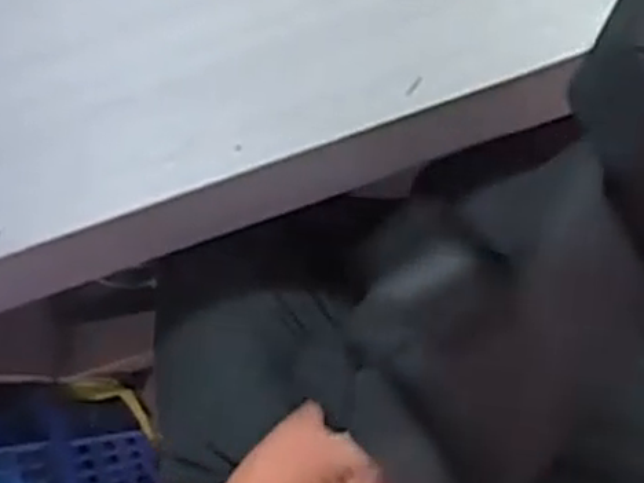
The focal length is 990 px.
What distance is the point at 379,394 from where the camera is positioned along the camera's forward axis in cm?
34.1

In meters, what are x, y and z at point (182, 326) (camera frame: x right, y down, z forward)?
(-0.088, 0.054, 0.620)

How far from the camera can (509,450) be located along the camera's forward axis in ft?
1.199

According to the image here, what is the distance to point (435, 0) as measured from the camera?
49.4cm

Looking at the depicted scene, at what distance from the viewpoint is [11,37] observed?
51.7 cm

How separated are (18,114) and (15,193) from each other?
1.58 inches

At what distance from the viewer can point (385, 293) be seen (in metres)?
0.282

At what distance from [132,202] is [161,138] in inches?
1.41

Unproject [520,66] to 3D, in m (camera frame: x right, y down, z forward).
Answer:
(0.095, -0.083, 0.478)

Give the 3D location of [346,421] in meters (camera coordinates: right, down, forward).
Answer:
(0.008, 0.061, 0.330)

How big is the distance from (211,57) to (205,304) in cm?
16.7

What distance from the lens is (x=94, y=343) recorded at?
3.112 ft

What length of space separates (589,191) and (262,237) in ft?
0.956

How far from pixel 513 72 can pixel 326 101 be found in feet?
0.299

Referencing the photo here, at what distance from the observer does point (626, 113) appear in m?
0.326

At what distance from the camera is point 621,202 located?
0.338 meters

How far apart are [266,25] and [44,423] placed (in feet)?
1.767

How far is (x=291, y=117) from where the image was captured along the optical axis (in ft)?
1.622
